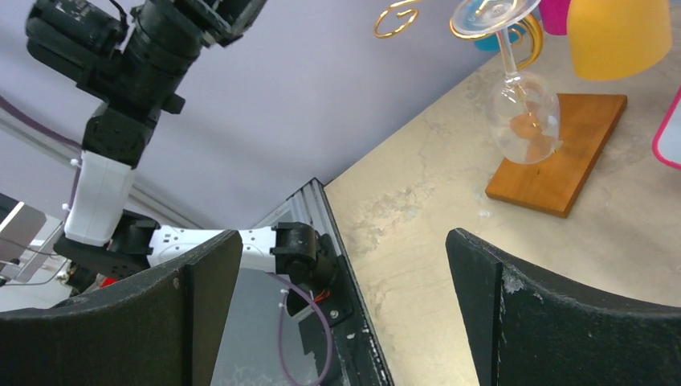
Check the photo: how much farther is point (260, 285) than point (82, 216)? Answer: Something like 356 millimeters.
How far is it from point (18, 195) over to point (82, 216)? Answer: 603 millimeters or so.
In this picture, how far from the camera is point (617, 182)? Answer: About 466 millimeters.
